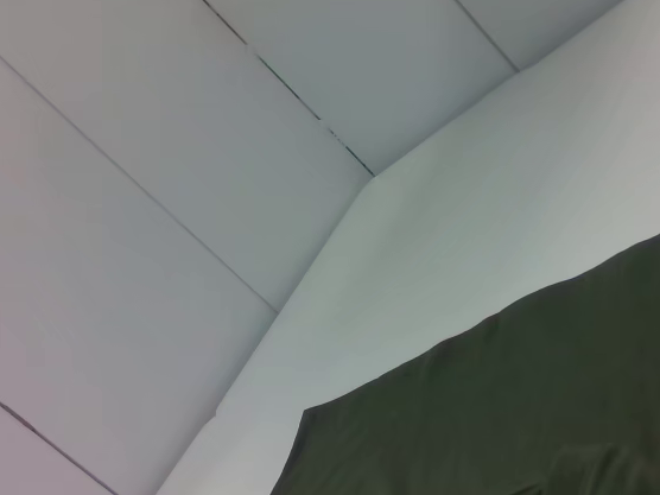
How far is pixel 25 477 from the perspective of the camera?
3.018 ft

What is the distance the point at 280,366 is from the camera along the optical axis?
3.247ft

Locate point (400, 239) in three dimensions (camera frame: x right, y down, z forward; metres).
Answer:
(0.097, -0.011, 0.980)

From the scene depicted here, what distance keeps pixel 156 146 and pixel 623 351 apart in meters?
0.902

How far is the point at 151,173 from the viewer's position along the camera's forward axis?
1152mm

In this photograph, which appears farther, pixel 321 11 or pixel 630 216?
pixel 321 11

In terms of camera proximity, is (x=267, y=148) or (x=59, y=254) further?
(x=267, y=148)

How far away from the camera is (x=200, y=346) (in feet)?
3.658

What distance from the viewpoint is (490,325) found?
0.581 meters

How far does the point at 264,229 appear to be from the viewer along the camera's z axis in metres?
1.253

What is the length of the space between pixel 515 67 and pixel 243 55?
49.2 cm

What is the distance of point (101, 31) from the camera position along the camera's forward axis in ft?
3.830

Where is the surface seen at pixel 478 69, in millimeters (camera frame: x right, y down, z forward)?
(241, -289, 1173)

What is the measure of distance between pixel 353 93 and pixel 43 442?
76.1cm

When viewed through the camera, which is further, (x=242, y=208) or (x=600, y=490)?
(x=242, y=208)

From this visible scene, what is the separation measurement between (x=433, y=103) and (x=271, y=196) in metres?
0.327

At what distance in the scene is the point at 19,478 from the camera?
916 mm

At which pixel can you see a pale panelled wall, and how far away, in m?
(129,205), 1.115 m
